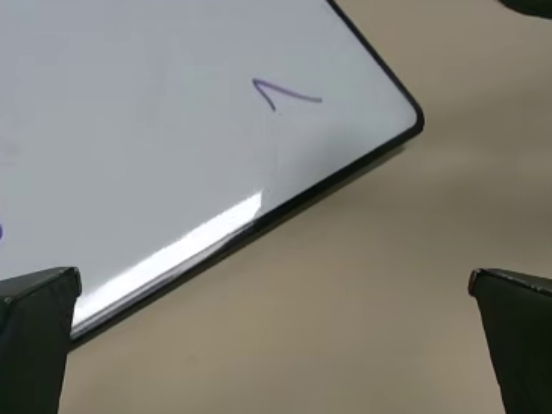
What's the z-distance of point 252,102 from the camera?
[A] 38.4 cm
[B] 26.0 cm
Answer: B
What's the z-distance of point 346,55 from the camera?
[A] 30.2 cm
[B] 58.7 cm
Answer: A
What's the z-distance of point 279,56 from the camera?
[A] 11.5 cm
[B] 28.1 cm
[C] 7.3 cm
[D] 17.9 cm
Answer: B
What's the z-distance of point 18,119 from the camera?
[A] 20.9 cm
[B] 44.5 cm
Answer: A
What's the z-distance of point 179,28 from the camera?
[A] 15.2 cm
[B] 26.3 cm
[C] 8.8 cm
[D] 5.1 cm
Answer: B
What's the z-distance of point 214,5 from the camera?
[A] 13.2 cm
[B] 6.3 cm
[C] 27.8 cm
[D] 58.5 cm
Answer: C
